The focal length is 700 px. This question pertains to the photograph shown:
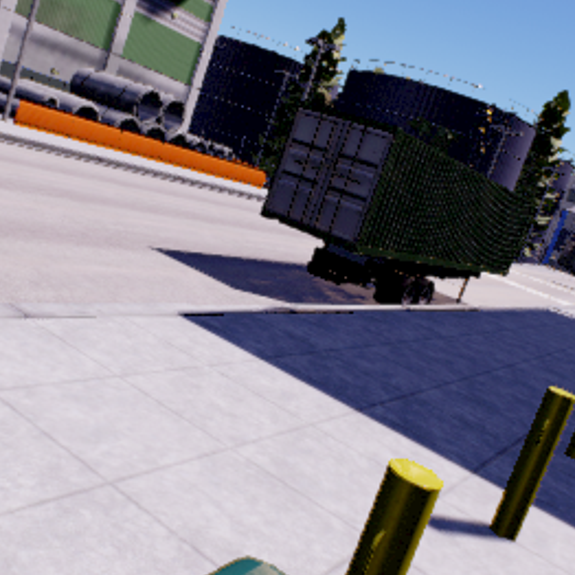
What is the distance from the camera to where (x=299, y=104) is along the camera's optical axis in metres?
13.7

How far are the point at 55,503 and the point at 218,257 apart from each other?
11.4m

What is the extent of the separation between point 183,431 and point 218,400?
0.89 meters

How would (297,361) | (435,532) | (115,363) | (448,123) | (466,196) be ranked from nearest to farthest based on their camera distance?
1. (435,532)
2. (115,363)
3. (297,361)
4. (466,196)
5. (448,123)

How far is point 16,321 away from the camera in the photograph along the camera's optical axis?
6303mm

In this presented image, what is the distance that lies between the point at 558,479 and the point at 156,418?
14.2ft

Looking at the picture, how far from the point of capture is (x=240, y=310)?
31.7 feet

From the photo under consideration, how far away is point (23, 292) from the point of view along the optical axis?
8059 millimetres

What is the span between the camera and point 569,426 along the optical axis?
384 inches

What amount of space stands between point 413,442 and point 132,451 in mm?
3163

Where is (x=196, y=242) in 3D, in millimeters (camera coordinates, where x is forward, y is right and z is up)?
(16088, -2128, 1060)

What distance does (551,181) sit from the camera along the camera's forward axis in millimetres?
80222

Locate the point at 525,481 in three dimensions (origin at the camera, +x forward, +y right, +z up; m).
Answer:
(5.39, 1.76, -1.44)

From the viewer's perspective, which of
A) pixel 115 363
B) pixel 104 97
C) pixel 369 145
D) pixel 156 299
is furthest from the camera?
pixel 104 97

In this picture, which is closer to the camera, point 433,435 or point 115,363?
point 115,363

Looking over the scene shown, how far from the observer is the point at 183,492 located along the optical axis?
4418mm

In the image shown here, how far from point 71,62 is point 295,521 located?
133 ft

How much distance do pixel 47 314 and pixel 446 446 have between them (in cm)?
414

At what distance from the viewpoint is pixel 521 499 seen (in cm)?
541

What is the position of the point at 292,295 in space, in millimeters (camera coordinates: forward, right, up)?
(13776, 81, -129)

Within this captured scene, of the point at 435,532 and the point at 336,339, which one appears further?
the point at 336,339

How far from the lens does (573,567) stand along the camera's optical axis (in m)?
5.41

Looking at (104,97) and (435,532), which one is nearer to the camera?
(435,532)
